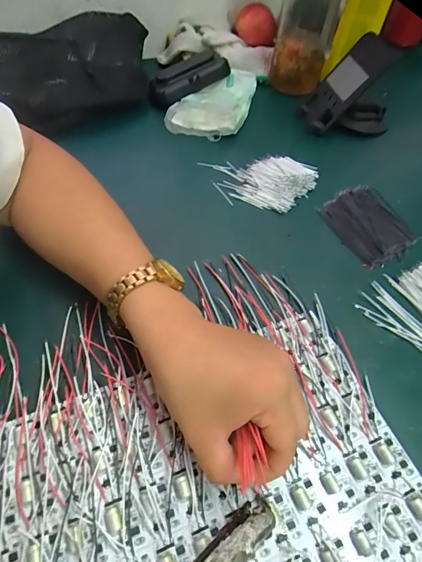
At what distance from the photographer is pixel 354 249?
355mm

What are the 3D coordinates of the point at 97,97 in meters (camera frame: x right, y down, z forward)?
(-0.140, -0.226, 0.444)

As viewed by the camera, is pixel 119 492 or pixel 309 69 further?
pixel 309 69

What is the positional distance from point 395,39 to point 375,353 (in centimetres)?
61.3

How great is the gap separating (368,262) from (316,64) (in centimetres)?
29.5

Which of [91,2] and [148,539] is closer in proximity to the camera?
[148,539]

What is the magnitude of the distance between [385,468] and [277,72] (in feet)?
1.574

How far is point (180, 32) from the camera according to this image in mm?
518

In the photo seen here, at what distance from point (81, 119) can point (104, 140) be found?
3.4 cm

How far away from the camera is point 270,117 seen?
490mm

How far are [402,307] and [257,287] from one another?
0.129m

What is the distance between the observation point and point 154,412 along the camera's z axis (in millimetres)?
255

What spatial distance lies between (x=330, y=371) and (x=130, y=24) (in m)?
0.553

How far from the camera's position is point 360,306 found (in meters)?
0.317

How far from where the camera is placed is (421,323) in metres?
0.310

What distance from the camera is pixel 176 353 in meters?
0.210

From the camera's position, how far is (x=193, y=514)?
0.733 feet

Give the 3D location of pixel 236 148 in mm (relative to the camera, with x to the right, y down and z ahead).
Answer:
(30, -161, 439)

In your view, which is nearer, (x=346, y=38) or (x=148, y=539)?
(x=148, y=539)

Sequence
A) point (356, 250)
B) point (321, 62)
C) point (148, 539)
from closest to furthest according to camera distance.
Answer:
1. point (148, 539)
2. point (356, 250)
3. point (321, 62)

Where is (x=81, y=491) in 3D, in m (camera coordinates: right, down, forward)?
(-0.081, 0.132, 0.227)

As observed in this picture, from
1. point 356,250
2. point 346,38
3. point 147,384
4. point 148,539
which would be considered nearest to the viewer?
point 148,539

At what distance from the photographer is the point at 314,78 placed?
1.628 feet
